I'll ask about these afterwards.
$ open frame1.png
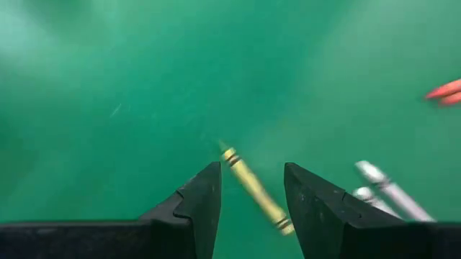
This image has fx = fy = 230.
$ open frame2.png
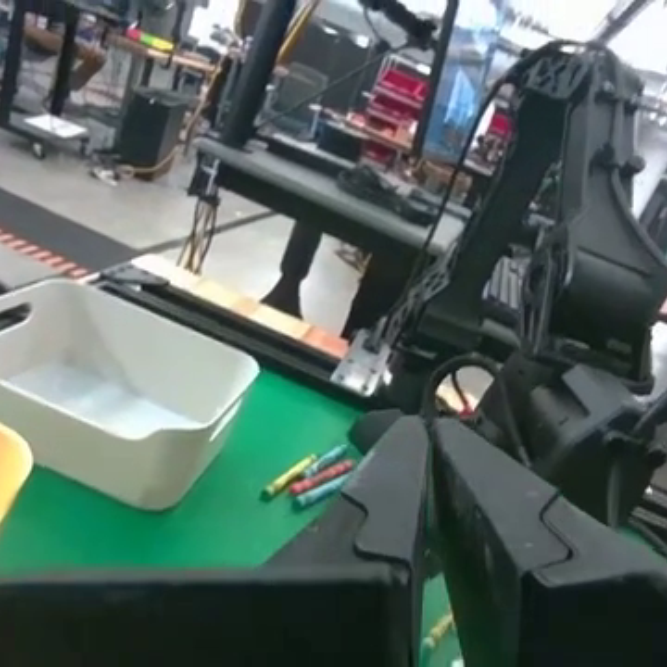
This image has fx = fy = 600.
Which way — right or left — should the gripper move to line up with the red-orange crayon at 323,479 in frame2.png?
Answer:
left
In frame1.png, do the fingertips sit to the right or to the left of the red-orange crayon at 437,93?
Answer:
left
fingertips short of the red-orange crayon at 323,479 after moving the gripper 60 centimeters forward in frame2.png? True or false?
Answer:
false
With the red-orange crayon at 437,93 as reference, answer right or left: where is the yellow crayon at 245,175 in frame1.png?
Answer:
left
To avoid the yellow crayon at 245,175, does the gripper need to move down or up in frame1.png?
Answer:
up
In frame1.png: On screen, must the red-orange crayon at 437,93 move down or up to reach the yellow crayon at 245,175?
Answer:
down
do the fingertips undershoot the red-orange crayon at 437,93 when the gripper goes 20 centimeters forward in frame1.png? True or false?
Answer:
false
